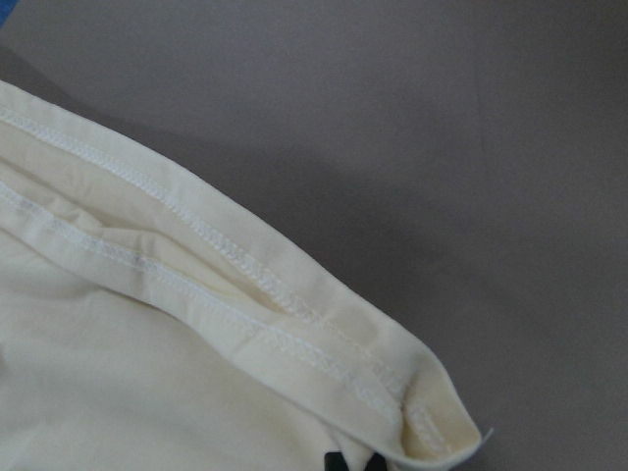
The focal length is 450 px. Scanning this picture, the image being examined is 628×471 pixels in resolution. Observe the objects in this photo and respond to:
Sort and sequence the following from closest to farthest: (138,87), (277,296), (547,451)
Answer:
1. (277,296)
2. (547,451)
3. (138,87)

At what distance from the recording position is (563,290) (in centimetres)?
19.7

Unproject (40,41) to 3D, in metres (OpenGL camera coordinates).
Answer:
(-0.139, 0.097, -0.229)

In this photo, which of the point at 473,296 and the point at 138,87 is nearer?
the point at 473,296

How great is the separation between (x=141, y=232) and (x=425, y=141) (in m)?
0.13

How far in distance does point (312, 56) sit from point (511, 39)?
8.8cm

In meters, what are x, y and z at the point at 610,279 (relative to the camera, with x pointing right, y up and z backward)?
(0.127, -0.019, -0.195)

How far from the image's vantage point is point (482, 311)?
20.2 cm

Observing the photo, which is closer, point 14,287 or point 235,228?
point 235,228

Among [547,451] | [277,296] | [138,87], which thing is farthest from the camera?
[138,87]

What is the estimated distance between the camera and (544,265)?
0.651 ft

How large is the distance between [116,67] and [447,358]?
0.694 feet

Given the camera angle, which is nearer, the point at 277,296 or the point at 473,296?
the point at 277,296

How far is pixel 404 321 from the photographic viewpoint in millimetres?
207

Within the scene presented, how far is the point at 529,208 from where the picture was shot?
0.20 m

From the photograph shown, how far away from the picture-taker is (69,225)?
0.20 metres

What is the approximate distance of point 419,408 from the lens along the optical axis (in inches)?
6.25

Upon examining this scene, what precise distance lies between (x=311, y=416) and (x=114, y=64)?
0.620 ft

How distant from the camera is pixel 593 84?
0.19 m

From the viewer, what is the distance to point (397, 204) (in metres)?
0.21

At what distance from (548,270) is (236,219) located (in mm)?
136

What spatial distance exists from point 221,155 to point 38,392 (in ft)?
0.45

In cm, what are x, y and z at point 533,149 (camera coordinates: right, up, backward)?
(9.5, 3.7, -19.7)
